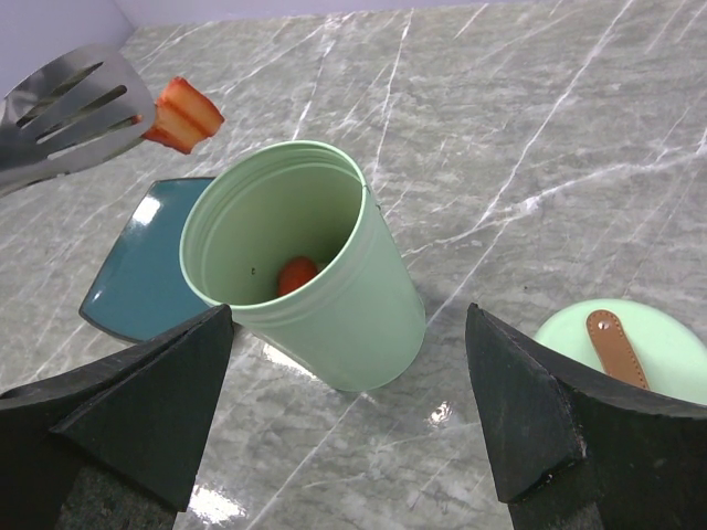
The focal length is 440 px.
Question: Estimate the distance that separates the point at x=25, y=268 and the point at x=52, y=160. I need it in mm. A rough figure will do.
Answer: roughly 442 mm

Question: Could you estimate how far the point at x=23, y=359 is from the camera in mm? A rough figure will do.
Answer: roughly 456 mm

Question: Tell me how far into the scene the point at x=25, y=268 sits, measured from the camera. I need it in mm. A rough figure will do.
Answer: roughly 531 mm

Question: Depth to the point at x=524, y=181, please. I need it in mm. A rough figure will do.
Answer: roughly 369 mm

